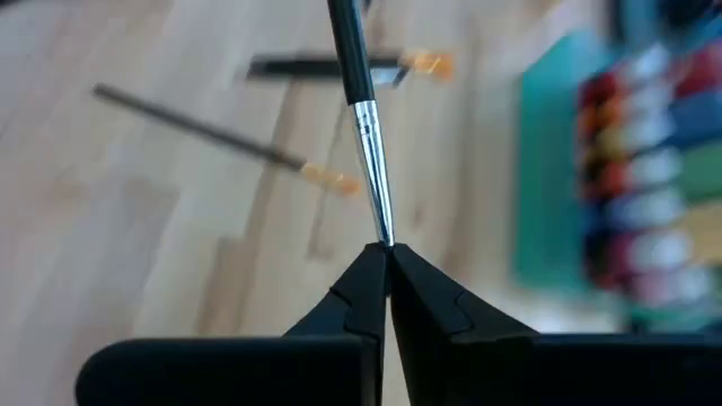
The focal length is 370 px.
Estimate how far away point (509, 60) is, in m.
0.394
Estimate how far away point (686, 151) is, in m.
0.303
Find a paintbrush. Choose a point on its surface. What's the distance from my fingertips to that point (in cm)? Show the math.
Where the fingertips would meet: pixel (393, 264), depth ≈ 10.9 cm
Paintbrush: pixel (332, 181), depth ≈ 26.5 cm
Forward = object depth − fingertip depth = 26.5 − 10.9 = 15.6 cm
Right of the fingertips ≈ -2.9 cm
Down from the fingertips ≈ -3.4 cm
Straight-line distance = √(forward² + right² + down²) = √(15.6² + (-2.9)² + (-3.4)²) = 16.2 cm
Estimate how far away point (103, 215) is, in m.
0.198
